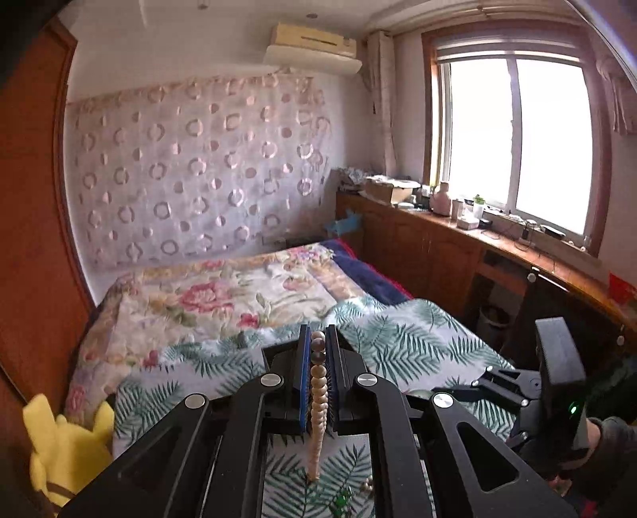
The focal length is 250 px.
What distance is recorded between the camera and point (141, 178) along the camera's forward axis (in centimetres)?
146.2

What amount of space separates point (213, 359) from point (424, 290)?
155.3 cm

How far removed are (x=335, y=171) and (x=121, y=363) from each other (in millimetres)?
2252

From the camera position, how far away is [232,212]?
196.2cm

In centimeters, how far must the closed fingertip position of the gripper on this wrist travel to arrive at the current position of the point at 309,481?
21.0

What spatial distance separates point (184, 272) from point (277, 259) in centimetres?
56.0

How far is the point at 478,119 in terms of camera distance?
133.9cm

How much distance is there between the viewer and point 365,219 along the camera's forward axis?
6.676ft

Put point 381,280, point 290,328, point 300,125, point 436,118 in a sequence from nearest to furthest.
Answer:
point 290,328 → point 381,280 → point 436,118 → point 300,125

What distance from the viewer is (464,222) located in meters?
1.316

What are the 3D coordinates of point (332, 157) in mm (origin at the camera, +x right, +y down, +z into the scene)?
(137, -1077, 2164)

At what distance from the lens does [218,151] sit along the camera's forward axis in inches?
66.56

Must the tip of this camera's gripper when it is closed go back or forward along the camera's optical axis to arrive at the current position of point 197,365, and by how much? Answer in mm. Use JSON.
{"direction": "forward", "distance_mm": 238}

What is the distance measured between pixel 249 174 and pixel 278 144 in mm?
359

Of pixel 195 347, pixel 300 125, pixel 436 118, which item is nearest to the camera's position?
pixel 195 347

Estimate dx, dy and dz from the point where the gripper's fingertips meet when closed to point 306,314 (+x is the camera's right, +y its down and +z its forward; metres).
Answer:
(-0.046, 0.140, 0.845)

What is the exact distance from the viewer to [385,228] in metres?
1.850

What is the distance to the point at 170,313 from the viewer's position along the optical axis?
92.2cm

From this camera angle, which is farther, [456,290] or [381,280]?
[456,290]

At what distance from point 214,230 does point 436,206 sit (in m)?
1.795

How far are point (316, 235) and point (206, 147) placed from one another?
1312 mm

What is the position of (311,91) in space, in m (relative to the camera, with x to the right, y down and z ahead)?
(-0.061, -1.624, 1.785)

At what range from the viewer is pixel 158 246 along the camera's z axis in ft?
5.735

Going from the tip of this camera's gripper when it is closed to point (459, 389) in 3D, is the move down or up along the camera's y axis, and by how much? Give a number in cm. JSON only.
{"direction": "down", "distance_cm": 8.5}

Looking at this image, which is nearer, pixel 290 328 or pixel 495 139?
pixel 290 328

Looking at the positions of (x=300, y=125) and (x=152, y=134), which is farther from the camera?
(x=300, y=125)

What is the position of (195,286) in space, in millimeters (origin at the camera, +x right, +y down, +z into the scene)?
(-630, 79, 1149)
